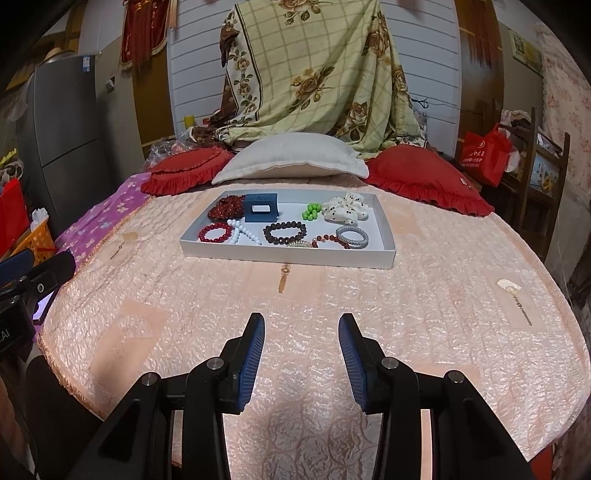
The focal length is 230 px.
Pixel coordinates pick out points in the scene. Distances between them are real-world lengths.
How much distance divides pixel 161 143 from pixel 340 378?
1237mm

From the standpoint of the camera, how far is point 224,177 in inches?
23.25

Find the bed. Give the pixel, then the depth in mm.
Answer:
(406,314), 249 mm

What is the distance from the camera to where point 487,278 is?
0.28 metres

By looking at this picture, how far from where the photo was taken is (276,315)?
0.26 meters

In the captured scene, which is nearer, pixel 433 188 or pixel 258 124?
pixel 433 188

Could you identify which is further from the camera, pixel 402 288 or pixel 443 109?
pixel 443 109

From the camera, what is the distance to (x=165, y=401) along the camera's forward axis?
60mm

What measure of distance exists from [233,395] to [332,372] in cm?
16.0

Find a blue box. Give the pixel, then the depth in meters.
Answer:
(261,211), 0.430 meters

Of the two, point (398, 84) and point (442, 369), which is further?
point (398, 84)

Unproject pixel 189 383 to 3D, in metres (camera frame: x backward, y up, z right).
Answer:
(-0.064, -0.042, -0.037)

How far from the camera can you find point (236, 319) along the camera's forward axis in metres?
0.26

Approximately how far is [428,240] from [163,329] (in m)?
0.45

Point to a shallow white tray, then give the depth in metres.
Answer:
(288,256), 0.325 metres

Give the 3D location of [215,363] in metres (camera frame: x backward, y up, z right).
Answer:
(-0.076, -0.038, -0.031)

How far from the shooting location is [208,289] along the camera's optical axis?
0.963ft

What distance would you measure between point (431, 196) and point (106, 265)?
763 mm

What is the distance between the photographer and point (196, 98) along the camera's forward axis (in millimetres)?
1037

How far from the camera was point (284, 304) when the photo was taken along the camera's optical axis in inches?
10.72
